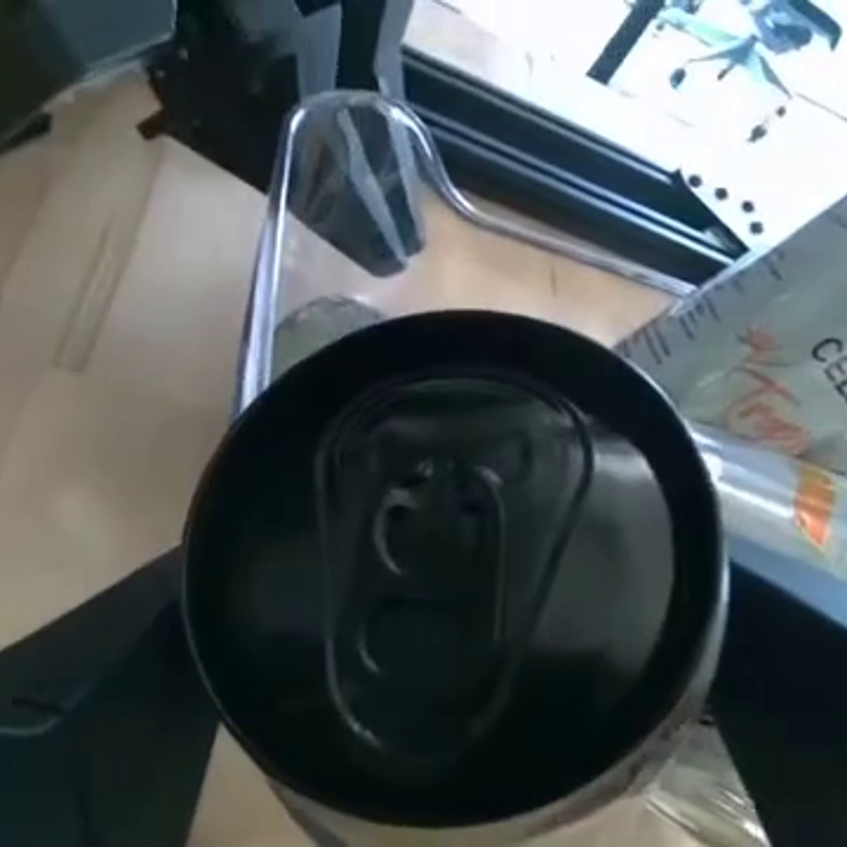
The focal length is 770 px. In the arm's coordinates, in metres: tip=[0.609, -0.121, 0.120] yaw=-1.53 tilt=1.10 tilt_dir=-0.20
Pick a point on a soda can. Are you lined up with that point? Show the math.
Soda can: at (455, 565)
Going straight down, the gripper lands at: (466, 553)
Offset right in the picture ≈ -0.015 m
Offset up in the picture ≈ -0.016 m
Picture right, in the arm's axes = (cos(yaw), sin(yaw)) = (cos(-1.53), sin(-1.53)) = (0.041, -0.999)
Picture up, in the arm's axes = (-sin(yaw), cos(yaw)) = (0.999, 0.041)
Move = offset right × picture right + offset up × picture up = -0.015 × (0.041, -0.999) + (-0.016) × (0.999, 0.041) = (-0.017, 0.014) m
New position = tip + move = (0.609, -0.121) + (-0.017, 0.014) = (0.592, -0.107) m
Distance to move = √((-0.017)² + 0.014²) = 0.022 m
Lined up (within 0.02 m)? 0.022 ≥ 0.02, so no
